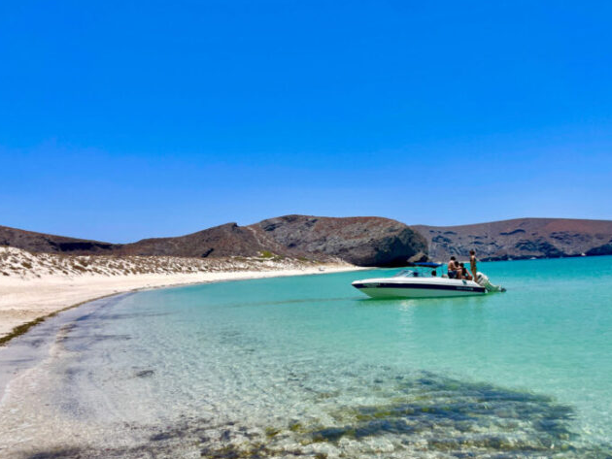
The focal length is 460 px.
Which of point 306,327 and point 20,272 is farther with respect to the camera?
point 20,272

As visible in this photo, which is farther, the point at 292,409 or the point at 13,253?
the point at 13,253

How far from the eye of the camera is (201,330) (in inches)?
659

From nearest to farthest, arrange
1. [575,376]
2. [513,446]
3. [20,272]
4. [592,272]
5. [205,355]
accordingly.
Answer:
[513,446] < [575,376] < [205,355] < [20,272] < [592,272]

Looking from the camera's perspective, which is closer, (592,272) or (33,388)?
(33,388)

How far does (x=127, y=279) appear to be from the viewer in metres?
50.8

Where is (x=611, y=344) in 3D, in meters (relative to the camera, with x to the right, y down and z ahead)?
(7.96, 2.99, 12.14)

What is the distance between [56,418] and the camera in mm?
6587

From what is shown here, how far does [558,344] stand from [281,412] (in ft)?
29.3

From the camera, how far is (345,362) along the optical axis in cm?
1066

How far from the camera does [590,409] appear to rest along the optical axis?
7.01 m

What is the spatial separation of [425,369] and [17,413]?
7.52m

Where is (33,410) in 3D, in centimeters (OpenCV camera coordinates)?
(-417, 278, 691)

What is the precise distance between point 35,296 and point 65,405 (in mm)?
27207

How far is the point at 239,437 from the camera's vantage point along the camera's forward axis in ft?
19.6

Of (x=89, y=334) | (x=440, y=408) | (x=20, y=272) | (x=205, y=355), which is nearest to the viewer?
(x=440, y=408)

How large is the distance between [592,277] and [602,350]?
1731 inches

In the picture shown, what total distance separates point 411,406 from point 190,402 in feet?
11.8

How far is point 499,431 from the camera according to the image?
603cm

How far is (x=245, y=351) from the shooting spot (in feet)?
40.3

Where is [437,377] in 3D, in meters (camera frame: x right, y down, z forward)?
(2.60, 2.92, 9.13)

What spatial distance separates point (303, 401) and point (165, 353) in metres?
5.93

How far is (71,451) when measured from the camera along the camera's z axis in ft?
17.7
